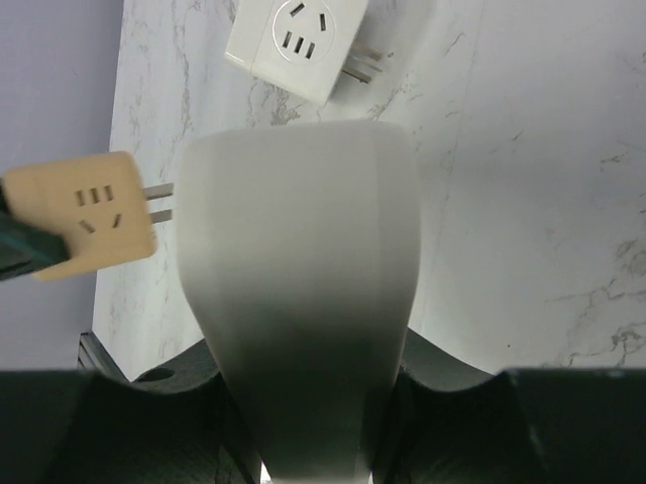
distance from camera to the point at (387, 376): 71 mm
distance from camera to the point at (357, 110): 243 mm
distance from camera to the loose white cube plug at pixel (298, 45): 198 mm
distance from camera to the point at (220, 96): 367 mm
distance from camera to the point at (217, 467): 68 mm
distance from camera to the point at (33, 46): 562 mm
depth at the point at (602, 444): 30 mm
depth to the point at (454, 430): 50 mm
